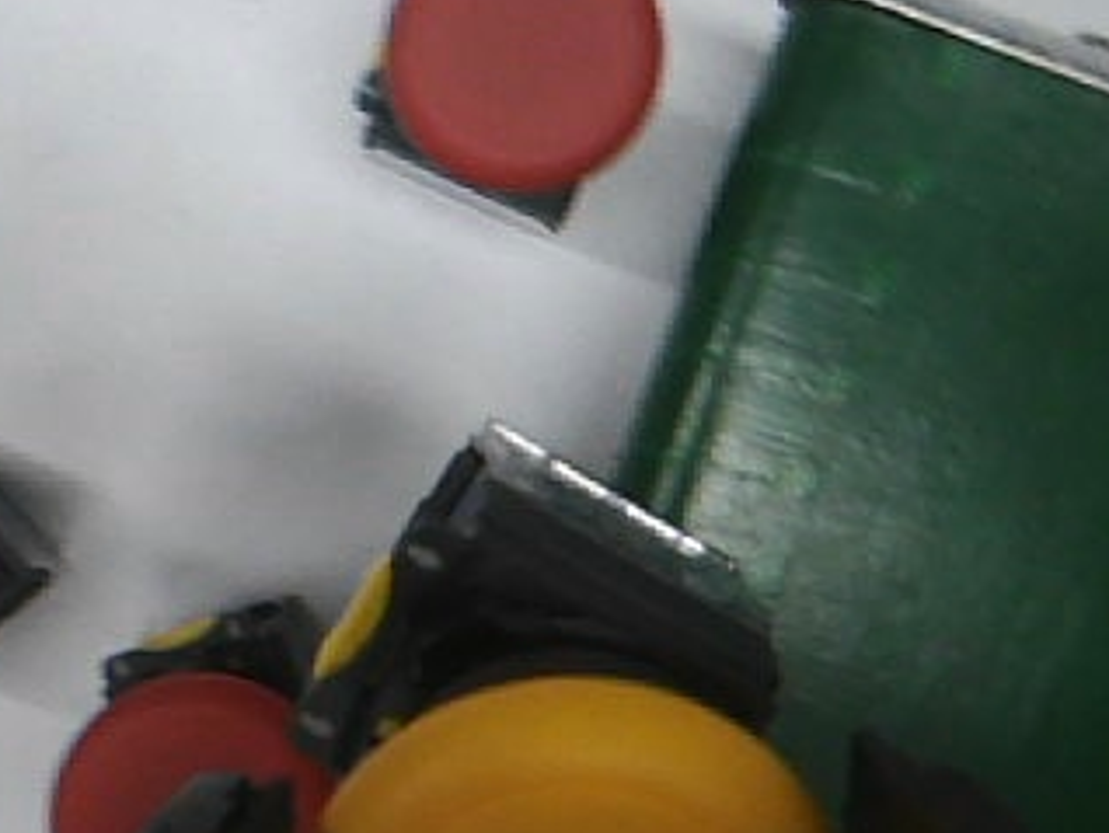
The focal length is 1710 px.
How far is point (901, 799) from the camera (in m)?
0.116
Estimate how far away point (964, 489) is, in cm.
24.7
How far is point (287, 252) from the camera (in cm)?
30.2
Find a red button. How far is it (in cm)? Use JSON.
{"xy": [528, 22], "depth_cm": 22.9}
